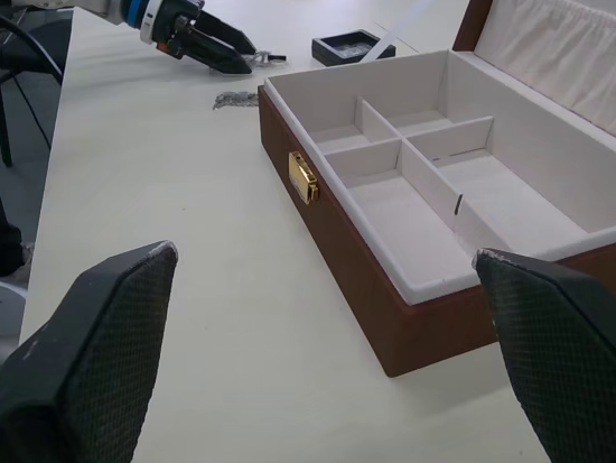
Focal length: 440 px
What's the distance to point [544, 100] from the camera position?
30.3 cm
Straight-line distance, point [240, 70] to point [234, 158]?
16.0 cm
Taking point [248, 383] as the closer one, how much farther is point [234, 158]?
13.7 cm
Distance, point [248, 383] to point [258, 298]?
5.0 cm
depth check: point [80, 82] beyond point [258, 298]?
yes
